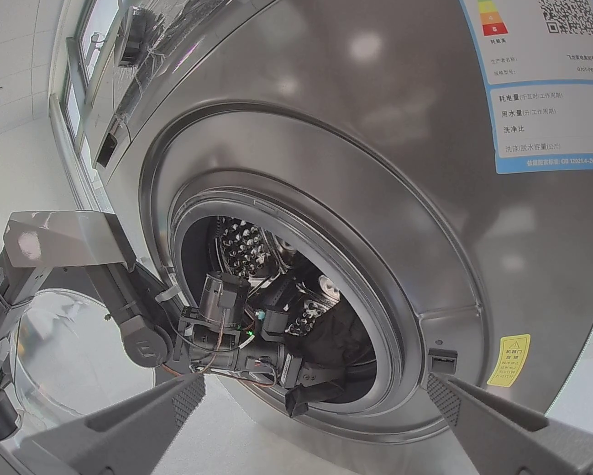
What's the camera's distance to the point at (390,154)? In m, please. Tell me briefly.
Close to 0.107 meters.
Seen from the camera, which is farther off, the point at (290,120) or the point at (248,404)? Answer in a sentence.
The point at (248,404) sits farther back.
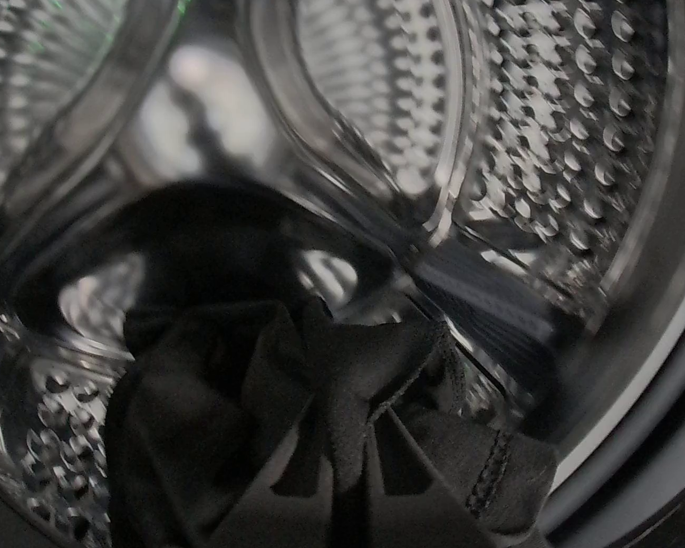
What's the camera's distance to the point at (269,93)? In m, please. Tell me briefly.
Close to 0.141 meters.
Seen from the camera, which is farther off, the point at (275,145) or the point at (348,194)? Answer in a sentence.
The point at (348,194) sits farther back.
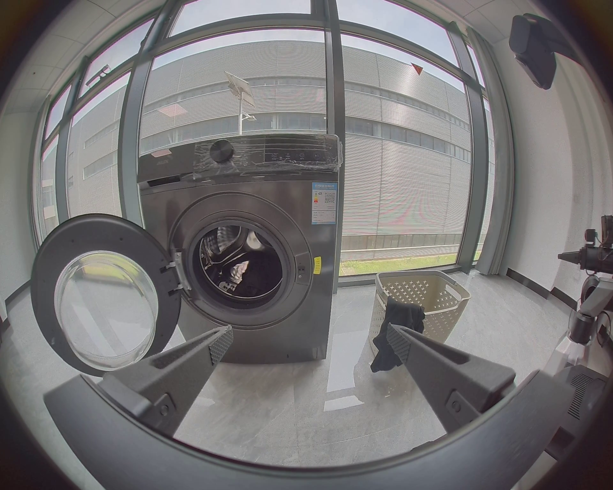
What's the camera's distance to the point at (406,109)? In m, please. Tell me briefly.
Close to 0.901 meters.
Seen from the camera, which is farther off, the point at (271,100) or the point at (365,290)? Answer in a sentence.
The point at (365,290) sits farther back.
